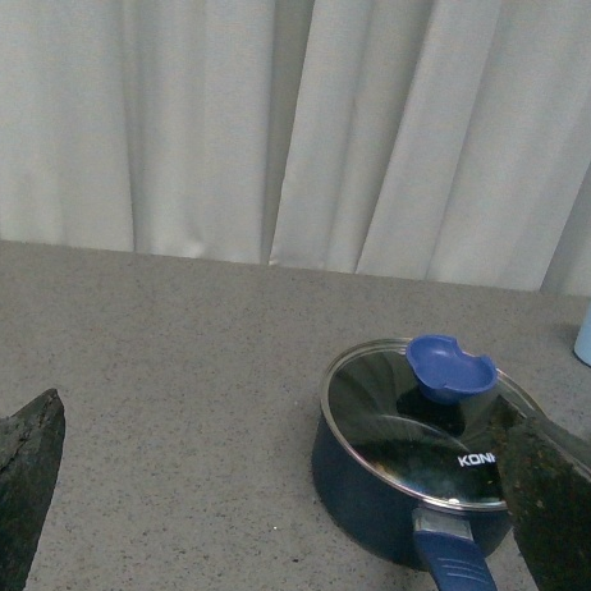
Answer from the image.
How far should I advance the hand so its fingertips are level with the pot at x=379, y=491 (meters)? Answer: 0.156 m
How far sideways must you move the gripper to be aligned with the pot (meters)? Answer: right 0.093 m
Camera frame question: should the TCP go up or down to point at the pot? Answer: down
